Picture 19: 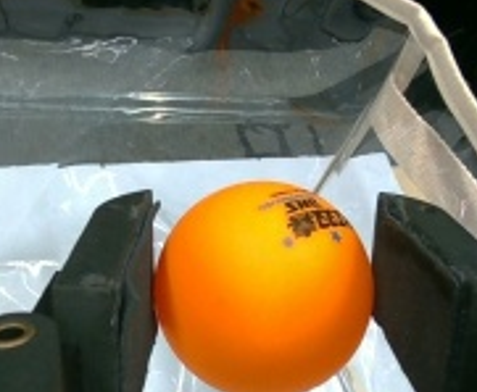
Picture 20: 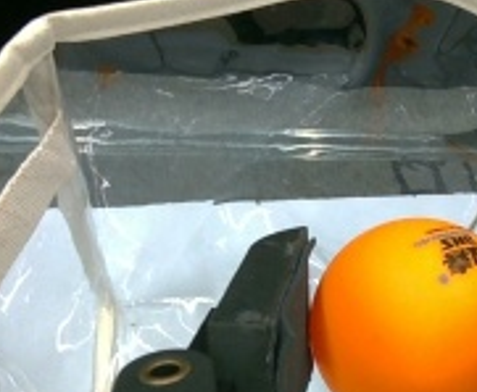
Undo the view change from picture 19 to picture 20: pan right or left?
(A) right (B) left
(A)
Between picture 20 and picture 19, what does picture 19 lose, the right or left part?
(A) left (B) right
(A)
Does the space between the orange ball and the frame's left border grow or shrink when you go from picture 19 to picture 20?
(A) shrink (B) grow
(B)
